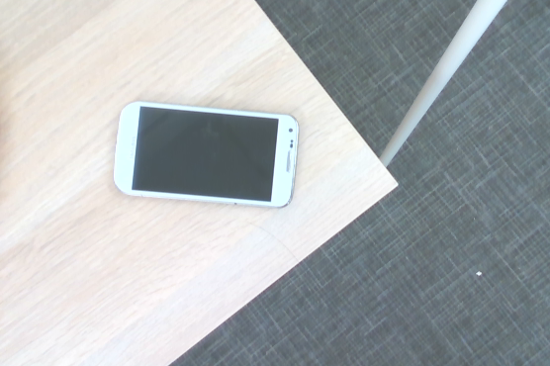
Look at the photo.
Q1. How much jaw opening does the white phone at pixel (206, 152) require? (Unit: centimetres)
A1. 6.7

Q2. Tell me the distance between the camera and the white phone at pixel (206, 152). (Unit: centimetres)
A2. 43.6

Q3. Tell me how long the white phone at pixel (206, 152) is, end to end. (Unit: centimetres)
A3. 13.1

